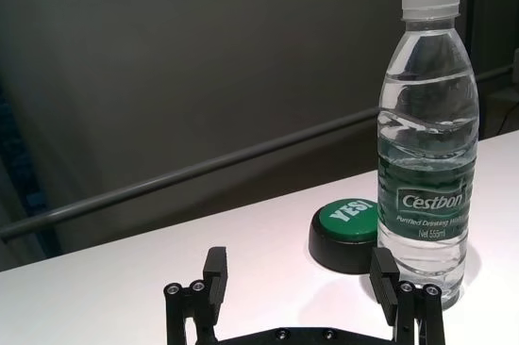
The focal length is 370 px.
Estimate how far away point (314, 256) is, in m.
0.342
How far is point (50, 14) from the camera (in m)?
0.643
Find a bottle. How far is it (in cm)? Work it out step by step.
Position in the image: (426, 149)
Edges: (378, 143), (477, 145)
Apparent span = √((477 − 378)² + (145 − 143)²) = 99 px
True span ≈ 6.0 cm
Distance = focal length × true span / apparent span = 370 × 6.0 / 99 = 22.4 cm
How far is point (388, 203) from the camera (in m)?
0.253
